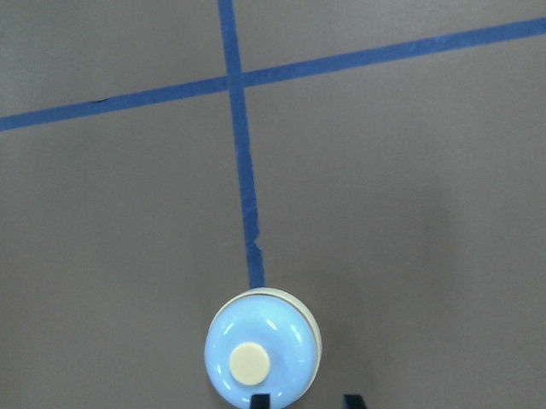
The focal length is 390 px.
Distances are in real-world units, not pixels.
**Question:** Between the spot at pixel (412, 26) and the spot at pixel (316, 40), how far is it? Round it. Say it as you would aloud.
**Answer:** six centimetres

**Question:** I'd like to know the distance between the spot at pixel (386, 75) and the spot at pixel (434, 25). Round it. Say it as you would aloud.
**Answer:** four centimetres

**Question:** Verify: the spot at pixel (482, 309) has smaller depth from the camera than the spot at pixel (131, 188). Reply YES or NO.
**Answer:** YES

**Question:** Range to the spot at pixel (386, 75)? Round it. Say it as you would aloud.
**Answer:** twenty-four centimetres

**Question:** Compute the depth of the spot at pixel (412, 26) in camera coordinates. Round it. Say it as you would aloud.
**Answer:** twenty-four centimetres

**Question:** The spot at pixel (482, 309) and the spot at pixel (212, 237): distance? Round it. Say it as you would aloud.
**Answer:** sixteen centimetres

